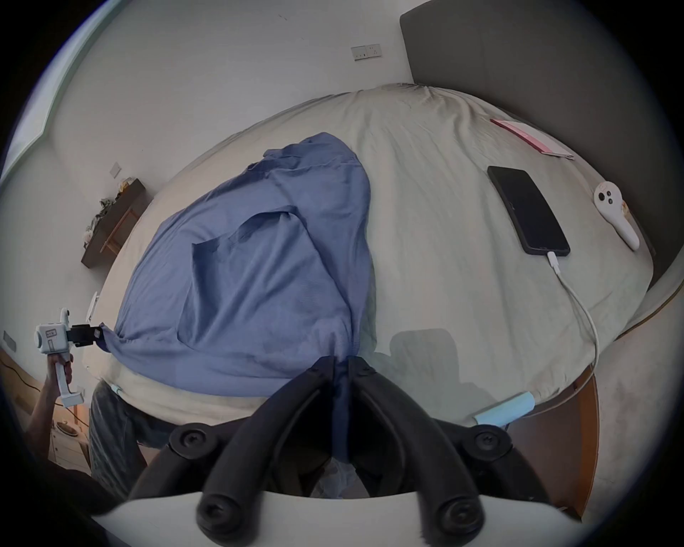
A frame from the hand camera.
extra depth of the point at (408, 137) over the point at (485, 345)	20 centimeters
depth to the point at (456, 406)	12 centimeters
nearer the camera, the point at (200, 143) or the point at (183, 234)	the point at (183, 234)
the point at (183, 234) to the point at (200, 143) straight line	125 centimeters
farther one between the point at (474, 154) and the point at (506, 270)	the point at (474, 154)
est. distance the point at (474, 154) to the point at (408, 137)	14 centimeters
